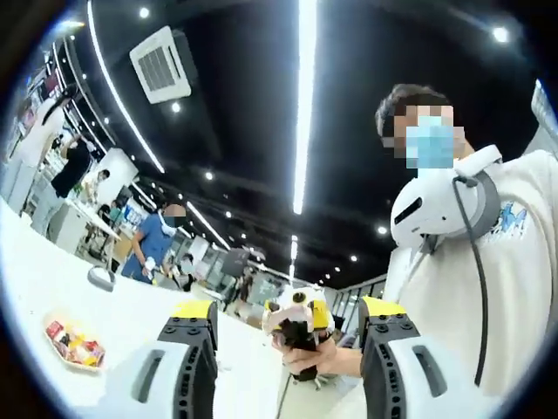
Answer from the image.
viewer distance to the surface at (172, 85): 1.40m
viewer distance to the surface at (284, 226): 4.09m
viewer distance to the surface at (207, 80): 1.56m
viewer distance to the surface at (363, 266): 4.55m
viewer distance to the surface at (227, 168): 2.99m
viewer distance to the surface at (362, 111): 1.46m
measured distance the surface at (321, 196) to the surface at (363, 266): 2.85m
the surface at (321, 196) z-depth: 2.84m
